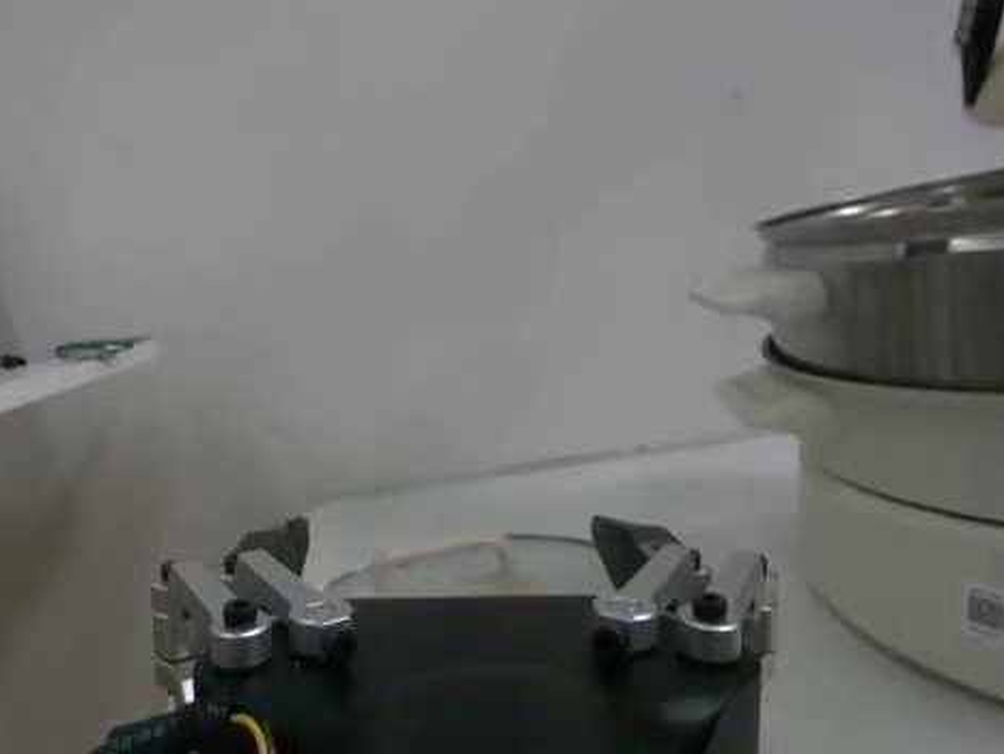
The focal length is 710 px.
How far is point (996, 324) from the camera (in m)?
0.265
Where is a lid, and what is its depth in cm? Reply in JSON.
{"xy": [929, 212], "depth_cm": 27.5}
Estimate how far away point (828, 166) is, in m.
0.649
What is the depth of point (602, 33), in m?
0.660
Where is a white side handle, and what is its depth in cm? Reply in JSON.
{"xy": [776, 296], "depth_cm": 34.0}
